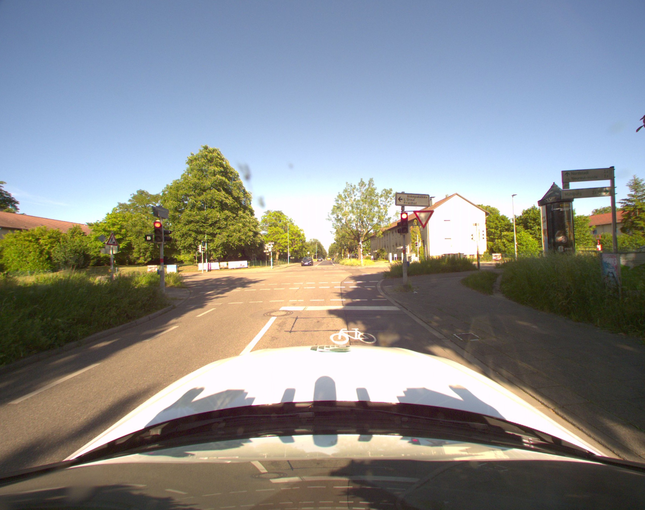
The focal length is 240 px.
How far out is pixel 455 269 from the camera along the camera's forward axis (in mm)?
13966

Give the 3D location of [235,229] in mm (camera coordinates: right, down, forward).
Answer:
(-11118, -2814, 29169)

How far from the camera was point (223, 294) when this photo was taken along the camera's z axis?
33.5 feet

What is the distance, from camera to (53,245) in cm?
3206

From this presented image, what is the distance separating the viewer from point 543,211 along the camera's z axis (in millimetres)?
16129

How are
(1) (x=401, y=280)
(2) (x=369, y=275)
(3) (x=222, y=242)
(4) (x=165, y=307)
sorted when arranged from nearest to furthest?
(4) (x=165, y=307)
(1) (x=401, y=280)
(2) (x=369, y=275)
(3) (x=222, y=242)

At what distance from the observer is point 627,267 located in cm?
487

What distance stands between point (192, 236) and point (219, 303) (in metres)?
24.3

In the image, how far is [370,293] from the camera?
925cm

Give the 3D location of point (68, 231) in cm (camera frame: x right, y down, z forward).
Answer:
(-4505, -374, 4209)

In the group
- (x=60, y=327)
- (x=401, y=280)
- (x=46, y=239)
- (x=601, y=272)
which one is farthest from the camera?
(x=46, y=239)

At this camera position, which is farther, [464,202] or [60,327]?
[464,202]

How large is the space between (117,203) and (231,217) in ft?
96.1

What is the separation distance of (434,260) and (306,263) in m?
24.5

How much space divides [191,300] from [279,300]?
3922 mm

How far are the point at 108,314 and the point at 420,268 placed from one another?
543 inches

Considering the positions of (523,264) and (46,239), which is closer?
(523,264)

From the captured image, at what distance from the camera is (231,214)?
1237 inches

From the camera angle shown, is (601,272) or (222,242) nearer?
(601,272)

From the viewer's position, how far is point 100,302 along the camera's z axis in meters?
5.64

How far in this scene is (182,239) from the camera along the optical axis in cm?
2894

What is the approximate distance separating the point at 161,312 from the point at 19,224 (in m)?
53.8

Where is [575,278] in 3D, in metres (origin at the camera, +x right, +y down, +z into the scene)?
(5.71, 0.56, 5.53)
